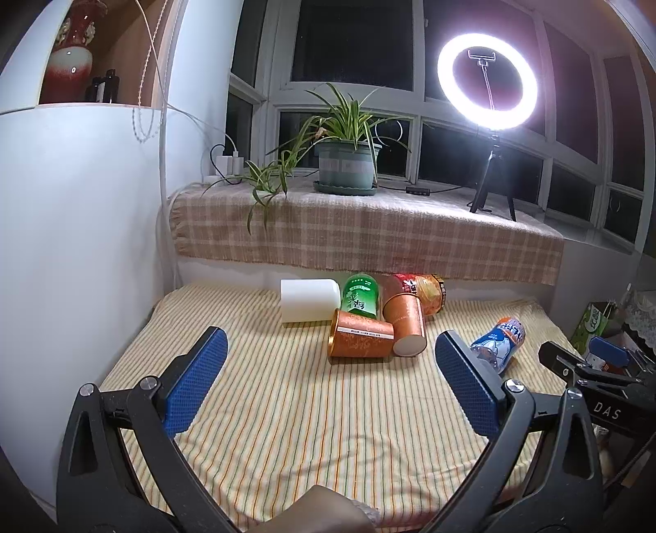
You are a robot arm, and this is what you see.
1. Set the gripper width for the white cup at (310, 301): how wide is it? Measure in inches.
Best guess: 3.9 inches.
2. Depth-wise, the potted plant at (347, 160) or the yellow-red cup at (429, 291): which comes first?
Going with the yellow-red cup.
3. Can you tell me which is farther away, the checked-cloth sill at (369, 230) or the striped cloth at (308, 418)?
The more distant is the checked-cloth sill.
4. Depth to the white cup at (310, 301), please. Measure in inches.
It's about 15.8 inches away.
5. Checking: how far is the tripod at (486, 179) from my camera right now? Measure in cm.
About 47.8 centimetres from the camera.
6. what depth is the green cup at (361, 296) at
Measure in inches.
I'd say 16.1 inches.
